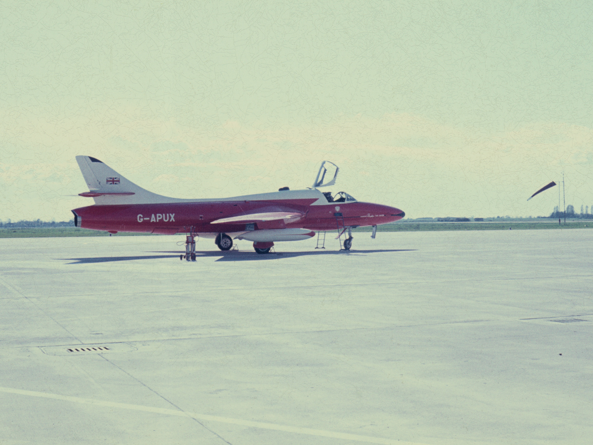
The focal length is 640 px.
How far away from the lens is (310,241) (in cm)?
4689

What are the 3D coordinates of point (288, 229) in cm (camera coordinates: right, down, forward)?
(-35, 31, 2980)

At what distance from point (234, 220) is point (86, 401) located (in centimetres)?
2460

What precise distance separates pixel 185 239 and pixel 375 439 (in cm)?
5006

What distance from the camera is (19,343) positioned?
934 centimetres

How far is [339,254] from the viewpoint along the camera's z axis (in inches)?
1177

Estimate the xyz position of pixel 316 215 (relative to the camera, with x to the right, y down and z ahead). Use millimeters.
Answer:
(1013, -344, 32641)

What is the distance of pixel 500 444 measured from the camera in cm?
493

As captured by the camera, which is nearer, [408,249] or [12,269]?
[12,269]

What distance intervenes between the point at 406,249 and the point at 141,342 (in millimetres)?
26079

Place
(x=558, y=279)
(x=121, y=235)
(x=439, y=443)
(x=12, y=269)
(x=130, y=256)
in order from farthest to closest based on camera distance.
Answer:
(x=121, y=235), (x=130, y=256), (x=12, y=269), (x=558, y=279), (x=439, y=443)

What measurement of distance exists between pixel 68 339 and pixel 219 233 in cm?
2360

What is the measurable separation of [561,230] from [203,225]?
4882cm

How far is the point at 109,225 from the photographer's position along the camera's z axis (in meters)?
31.6

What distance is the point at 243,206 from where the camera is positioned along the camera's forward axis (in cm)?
3305

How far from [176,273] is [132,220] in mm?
11488

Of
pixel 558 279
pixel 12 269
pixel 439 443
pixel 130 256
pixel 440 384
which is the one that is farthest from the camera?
pixel 130 256

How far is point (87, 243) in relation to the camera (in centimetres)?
4840

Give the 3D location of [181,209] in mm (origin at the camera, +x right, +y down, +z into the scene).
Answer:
(-5715, -626, 32278)

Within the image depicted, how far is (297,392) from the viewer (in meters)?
6.49

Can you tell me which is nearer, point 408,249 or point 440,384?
point 440,384

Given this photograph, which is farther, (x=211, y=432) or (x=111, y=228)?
(x=111, y=228)

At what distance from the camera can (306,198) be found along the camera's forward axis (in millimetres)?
32685
